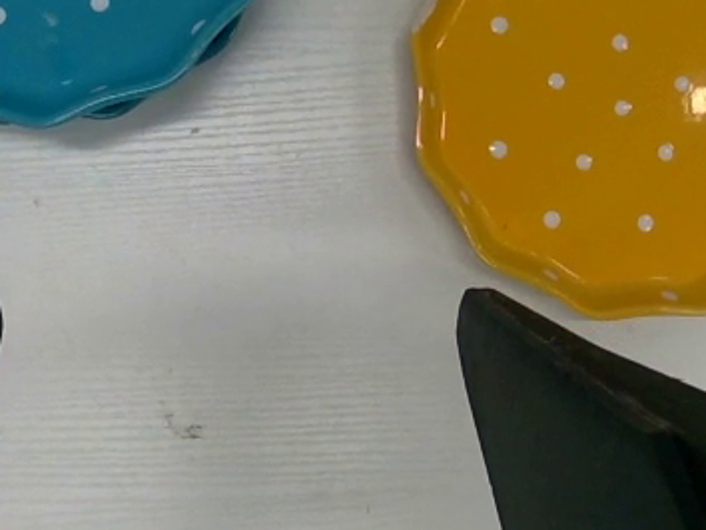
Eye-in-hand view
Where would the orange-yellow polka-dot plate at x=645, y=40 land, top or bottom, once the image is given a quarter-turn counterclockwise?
top
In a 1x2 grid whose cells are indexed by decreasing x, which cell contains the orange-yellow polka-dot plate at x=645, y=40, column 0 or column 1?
column 0
